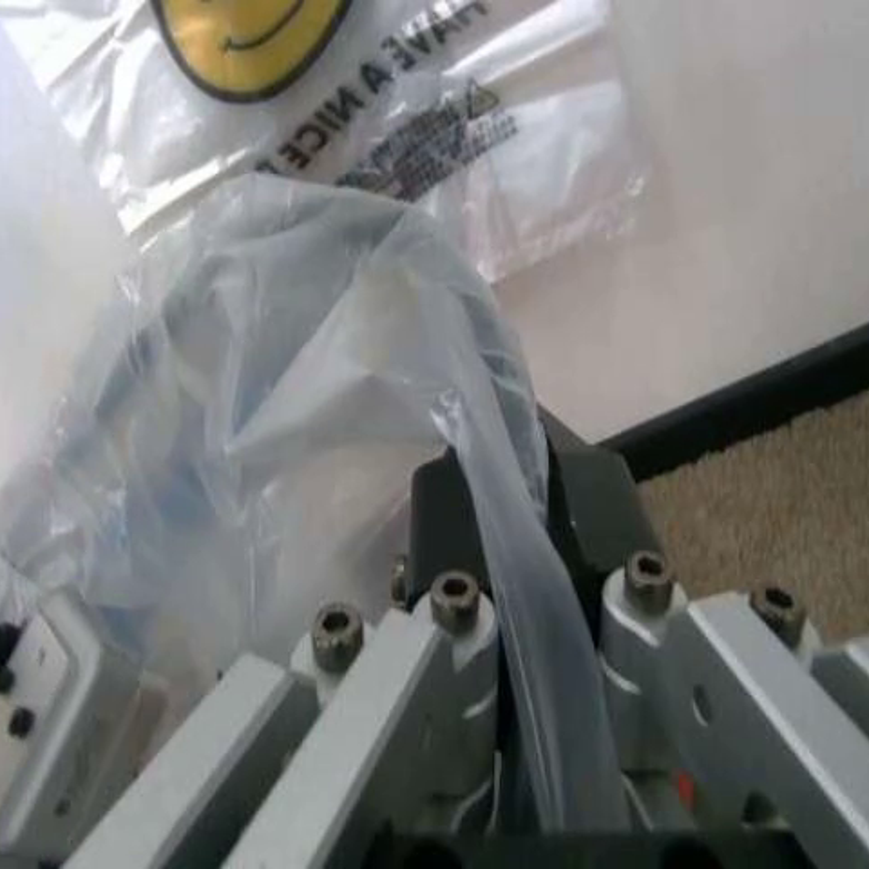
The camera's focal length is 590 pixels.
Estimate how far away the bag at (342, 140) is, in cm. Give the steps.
True span: about 33.3 cm
Edge pixels: (76, 140), (634, 140)
Span in the image = 634 - 76 = 558 px
Depth = focal length * true span / span in the image = 590 * 33.3 / 558 = 35.2 cm
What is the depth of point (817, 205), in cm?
38.8
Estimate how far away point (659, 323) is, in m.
0.44
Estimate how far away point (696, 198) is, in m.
0.39
